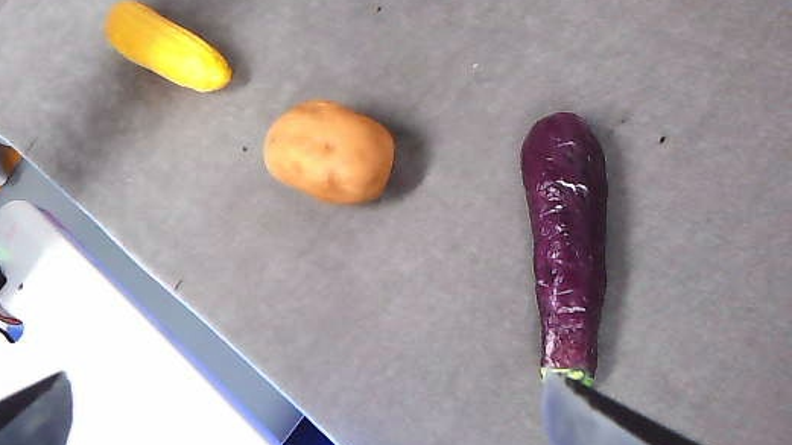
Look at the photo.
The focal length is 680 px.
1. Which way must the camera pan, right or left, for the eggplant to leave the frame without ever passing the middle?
Left
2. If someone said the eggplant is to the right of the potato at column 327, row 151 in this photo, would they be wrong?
No
